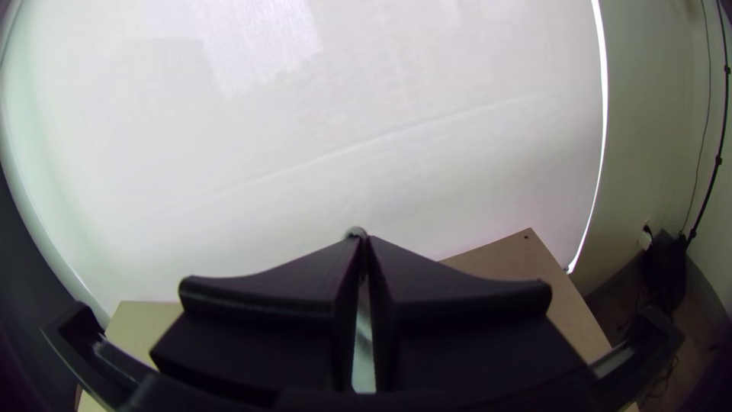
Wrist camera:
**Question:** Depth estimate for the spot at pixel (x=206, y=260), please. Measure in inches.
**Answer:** Close to 17.5 in.

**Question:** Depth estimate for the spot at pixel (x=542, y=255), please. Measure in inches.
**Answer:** Close to 13.5 in.

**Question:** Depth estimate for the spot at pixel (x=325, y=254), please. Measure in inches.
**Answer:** Close to 3.0 in.

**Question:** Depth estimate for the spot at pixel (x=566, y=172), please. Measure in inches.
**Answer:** Close to 16.3 in.

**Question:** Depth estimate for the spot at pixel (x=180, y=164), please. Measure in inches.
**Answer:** Close to 14.1 in.

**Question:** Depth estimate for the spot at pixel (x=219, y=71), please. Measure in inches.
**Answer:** Close to 12.0 in.

